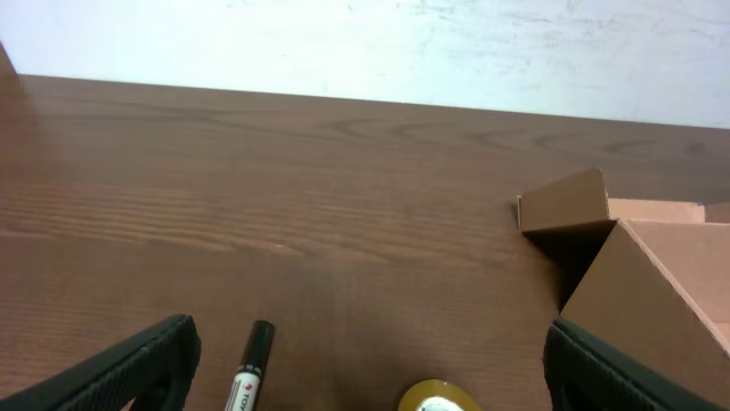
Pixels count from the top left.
### Compute the depth difference, the spot at (x=371, y=85) minus the spot at (x=610, y=251). I need it in m. Round it. Return JSON.
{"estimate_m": 0.33}

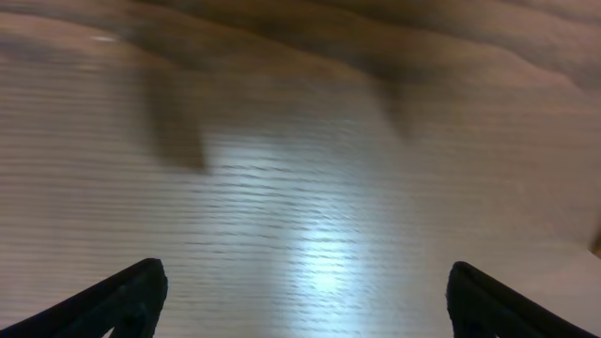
### Compute the depth difference, the spot at (x=54, y=240) minus the spot at (x=225, y=46). I need it in m. Round it. Return JSON.
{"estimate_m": 0.03}

